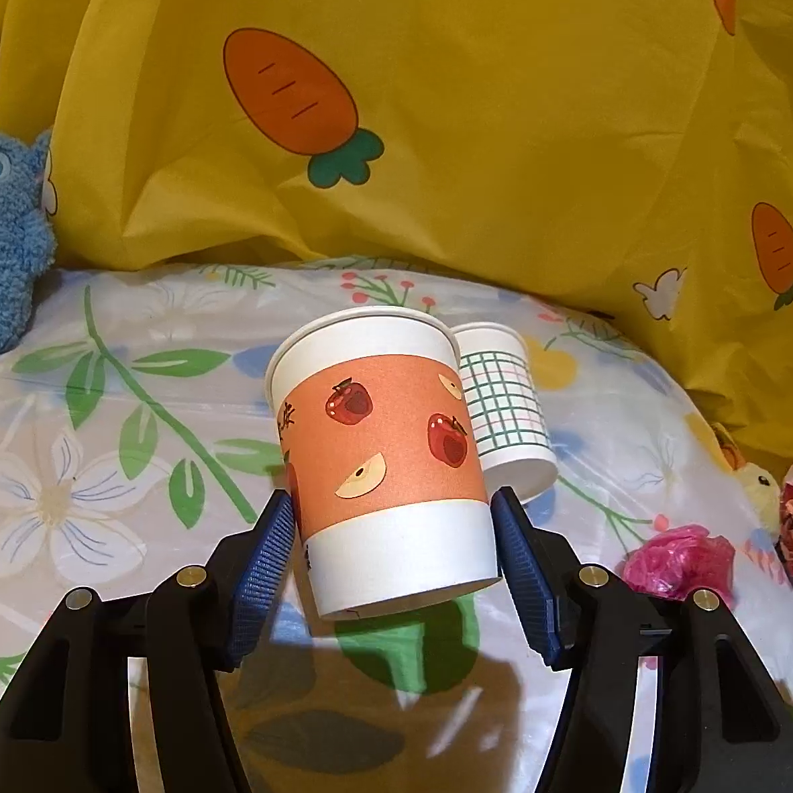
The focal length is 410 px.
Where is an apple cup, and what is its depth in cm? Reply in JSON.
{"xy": [384, 478], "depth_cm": 9.6}
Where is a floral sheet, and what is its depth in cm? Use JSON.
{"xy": [101, 453], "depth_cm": 16.1}
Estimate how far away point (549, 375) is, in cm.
28.3
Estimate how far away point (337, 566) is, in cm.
9.2
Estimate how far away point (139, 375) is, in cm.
20.0
